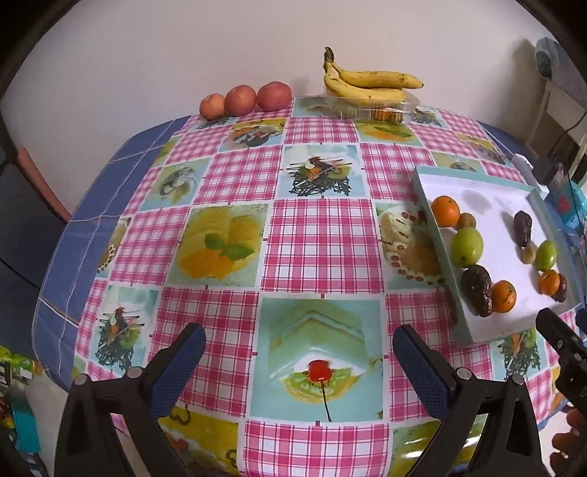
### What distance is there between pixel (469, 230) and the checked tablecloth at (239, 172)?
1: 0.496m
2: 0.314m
2: 0.314m

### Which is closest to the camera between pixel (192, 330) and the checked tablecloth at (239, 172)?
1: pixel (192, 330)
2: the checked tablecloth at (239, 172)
1: pixel (192, 330)

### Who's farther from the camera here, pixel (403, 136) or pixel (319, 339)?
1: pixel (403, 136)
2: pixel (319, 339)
1: pixel (403, 136)

